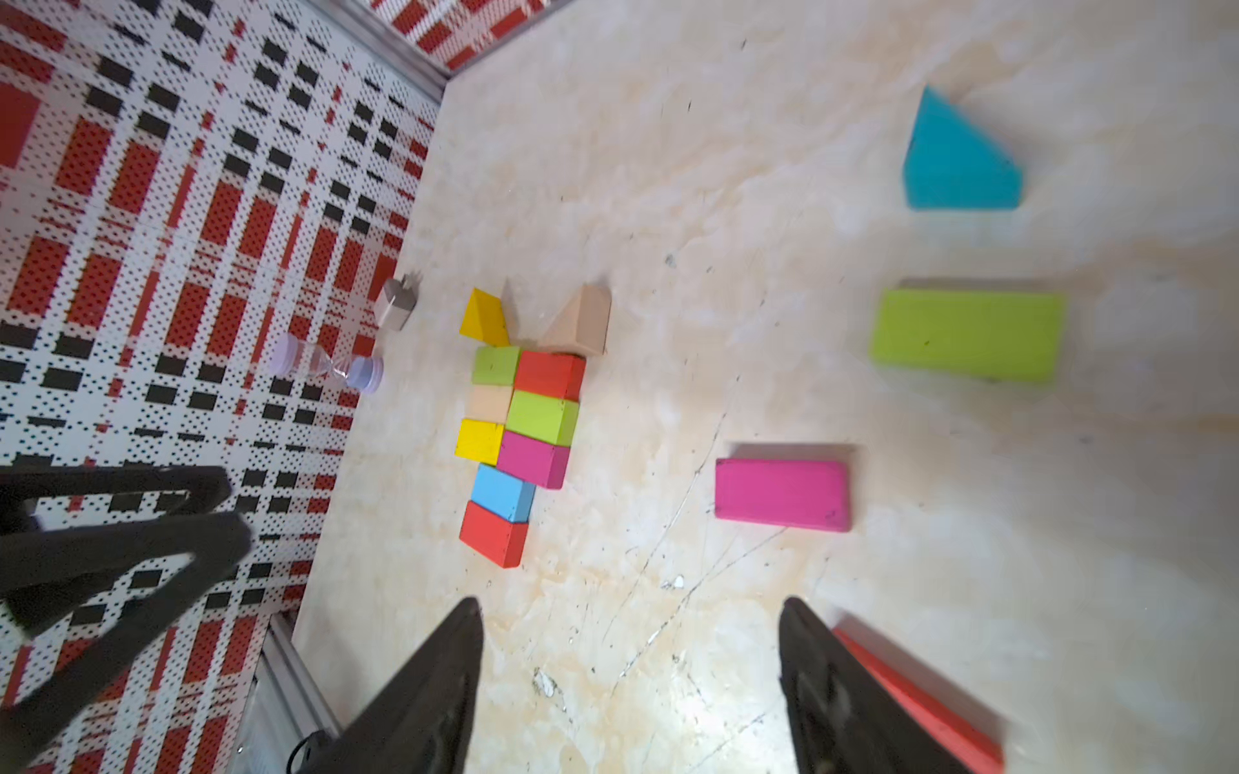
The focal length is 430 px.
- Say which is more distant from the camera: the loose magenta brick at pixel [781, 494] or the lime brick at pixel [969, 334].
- the loose magenta brick
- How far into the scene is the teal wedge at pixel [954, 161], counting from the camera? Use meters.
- about 0.175m
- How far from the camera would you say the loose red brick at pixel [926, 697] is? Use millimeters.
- about 162mm
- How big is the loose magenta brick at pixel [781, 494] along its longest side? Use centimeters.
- about 6.0cm
